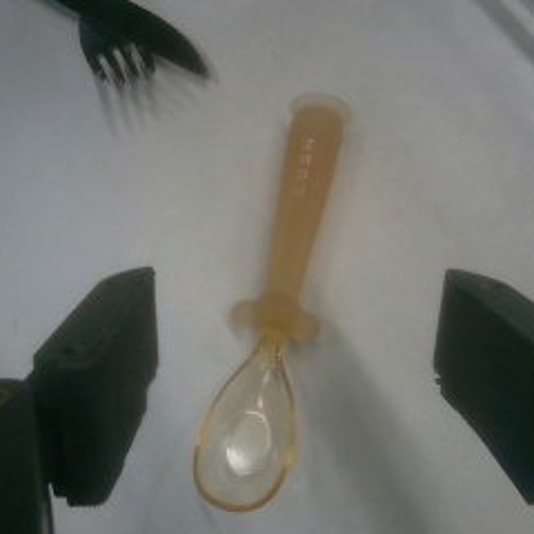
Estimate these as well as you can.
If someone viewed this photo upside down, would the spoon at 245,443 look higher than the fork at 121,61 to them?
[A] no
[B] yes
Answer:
[B] yes
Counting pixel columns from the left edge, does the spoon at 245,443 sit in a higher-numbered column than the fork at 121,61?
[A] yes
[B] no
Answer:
[A] yes
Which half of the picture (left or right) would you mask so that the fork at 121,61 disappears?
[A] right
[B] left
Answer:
[B] left
